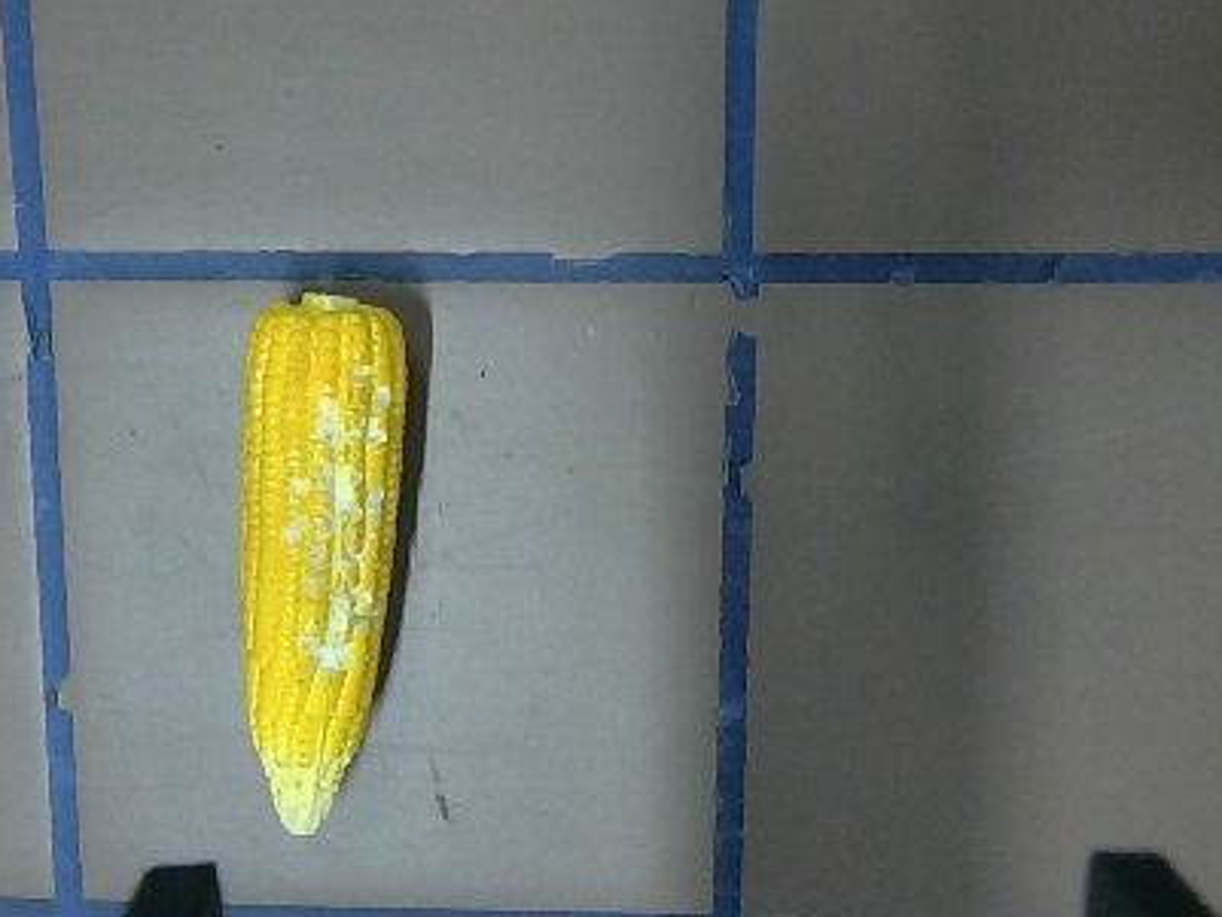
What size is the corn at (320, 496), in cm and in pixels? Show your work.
True size ≈ 18.3 cm
Endpoints: (300, 833), (332, 298)
Size in the image = √((332 - 300)² + (833 - 298)²) = 536 px
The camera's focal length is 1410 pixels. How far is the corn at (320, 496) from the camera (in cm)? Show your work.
Distance from the camera = focal length · true size / size in the image = 1410 · 18.3 / 536 = 48.1 cm
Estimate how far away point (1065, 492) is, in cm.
47.7
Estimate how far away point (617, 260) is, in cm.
47.1
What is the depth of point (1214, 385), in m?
0.468
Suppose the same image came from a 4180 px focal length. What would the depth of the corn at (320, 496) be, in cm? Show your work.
Distance from the camera = focal length · true size / size in the image = 4180 · 18.3 / 536 = 142.7 cm
